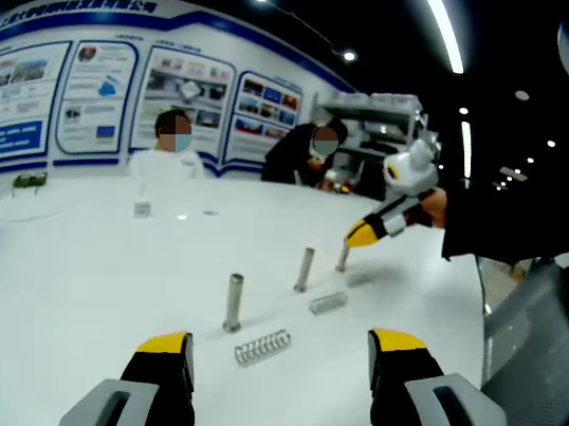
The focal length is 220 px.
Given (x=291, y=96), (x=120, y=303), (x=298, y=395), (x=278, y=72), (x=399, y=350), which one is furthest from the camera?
(x=291, y=96)

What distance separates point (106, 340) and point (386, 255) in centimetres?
53.2

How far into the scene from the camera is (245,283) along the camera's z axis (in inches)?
10.51

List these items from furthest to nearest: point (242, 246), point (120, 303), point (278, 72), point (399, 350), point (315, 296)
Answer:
point (278, 72) → point (242, 246) → point (315, 296) → point (120, 303) → point (399, 350)

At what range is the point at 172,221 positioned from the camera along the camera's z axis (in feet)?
1.366

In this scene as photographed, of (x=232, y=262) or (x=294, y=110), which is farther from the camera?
(x=294, y=110)

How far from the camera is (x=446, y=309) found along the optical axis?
0.276 metres

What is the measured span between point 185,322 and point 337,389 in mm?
149

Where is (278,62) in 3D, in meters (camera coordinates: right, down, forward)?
(-0.053, -1.829, 2.278)

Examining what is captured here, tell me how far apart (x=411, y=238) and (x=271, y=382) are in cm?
75.3

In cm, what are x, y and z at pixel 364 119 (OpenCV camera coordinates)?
(109.7, -129.0, 276.0)

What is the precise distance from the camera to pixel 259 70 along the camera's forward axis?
2.168 meters

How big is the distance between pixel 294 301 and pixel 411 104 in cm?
249.9

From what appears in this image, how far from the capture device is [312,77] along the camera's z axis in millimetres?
2666

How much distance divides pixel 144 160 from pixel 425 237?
147.9 centimetres

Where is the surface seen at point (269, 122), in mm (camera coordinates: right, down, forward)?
(-174, -1082, 2503)

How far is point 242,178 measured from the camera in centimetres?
253.9

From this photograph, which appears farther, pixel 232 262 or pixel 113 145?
pixel 113 145

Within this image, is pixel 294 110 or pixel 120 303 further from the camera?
pixel 294 110

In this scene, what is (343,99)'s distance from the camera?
2604 millimetres

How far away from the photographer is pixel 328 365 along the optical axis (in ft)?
0.530

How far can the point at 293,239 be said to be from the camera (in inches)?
18.05

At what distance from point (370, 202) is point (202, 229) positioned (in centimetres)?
131.0
